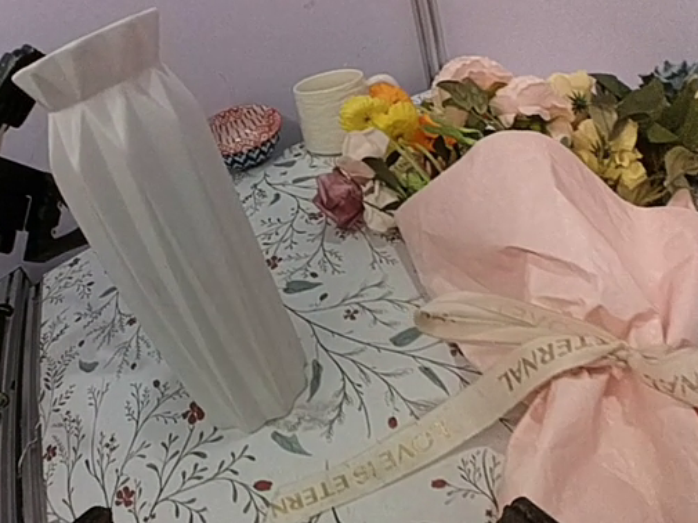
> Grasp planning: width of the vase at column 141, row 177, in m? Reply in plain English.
The estimated width of the vase at column 141, row 177 is 0.072 m.
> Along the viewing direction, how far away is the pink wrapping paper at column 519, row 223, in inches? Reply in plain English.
From the lens, the pink wrapping paper at column 519, row 223 is about 9.2 in away.
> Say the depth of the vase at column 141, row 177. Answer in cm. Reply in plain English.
Seen from the camera, the vase at column 141, row 177 lies at a depth of 18.2 cm.
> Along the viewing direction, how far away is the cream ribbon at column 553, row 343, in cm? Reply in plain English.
Measured from the camera, the cream ribbon at column 553, row 343 is 19.3 cm away.
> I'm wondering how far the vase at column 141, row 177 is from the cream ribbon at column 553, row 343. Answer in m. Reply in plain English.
In the real scene, the cream ribbon at column 553, row 343 and the vase at column 141, row 177 are separated by 0.194 m, point to point.
